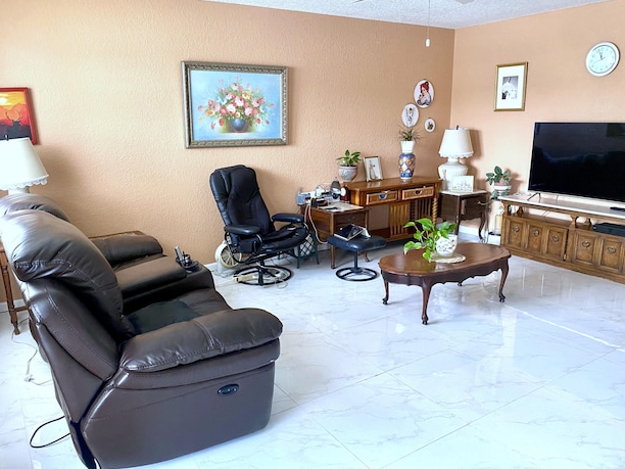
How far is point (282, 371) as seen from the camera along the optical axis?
9.29 feet

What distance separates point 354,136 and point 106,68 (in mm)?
2552

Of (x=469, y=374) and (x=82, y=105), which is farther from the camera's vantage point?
(x=82, y=105)

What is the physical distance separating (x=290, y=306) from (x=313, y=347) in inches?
29.5

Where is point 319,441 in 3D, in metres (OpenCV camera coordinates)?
(0.03, 0.95, 2.23)

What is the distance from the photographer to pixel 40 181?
10.9 feet

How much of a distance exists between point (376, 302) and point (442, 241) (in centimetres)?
73

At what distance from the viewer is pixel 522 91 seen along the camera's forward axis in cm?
517

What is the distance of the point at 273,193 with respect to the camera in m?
4.86

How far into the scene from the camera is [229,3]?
14.0 ft

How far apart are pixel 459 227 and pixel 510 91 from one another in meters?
1.60

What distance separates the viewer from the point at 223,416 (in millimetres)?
2106

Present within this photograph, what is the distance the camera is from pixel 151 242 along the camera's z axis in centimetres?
333

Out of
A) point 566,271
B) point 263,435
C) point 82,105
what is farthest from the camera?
point 566,271

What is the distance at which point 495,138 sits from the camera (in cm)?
553

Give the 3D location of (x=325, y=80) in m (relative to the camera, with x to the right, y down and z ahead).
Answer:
(0.13, -1.57, 4.95)

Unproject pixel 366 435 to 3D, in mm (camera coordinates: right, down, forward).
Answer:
(249, 937, 2267)

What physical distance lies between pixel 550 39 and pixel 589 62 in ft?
1.60

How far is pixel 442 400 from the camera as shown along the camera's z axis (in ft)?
8.36

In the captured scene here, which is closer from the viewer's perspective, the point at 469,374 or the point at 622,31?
the point at 469,374

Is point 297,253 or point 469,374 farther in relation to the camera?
point 297,253

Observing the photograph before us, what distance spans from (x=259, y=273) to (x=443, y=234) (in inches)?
66.1

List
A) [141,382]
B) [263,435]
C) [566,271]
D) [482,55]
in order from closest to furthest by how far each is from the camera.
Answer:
[141,382]
[263,435]
[566,271]
[482,55]
